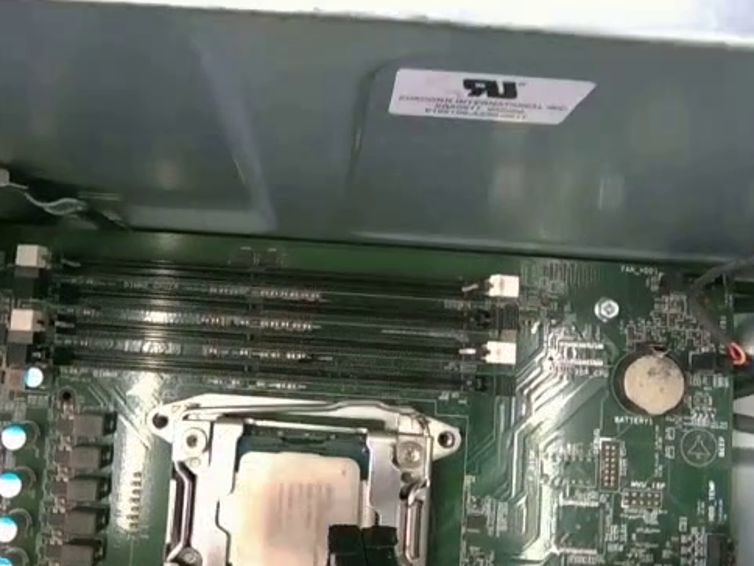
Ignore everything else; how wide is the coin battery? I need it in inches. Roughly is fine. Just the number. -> 1
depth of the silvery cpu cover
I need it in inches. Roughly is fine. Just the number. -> 8
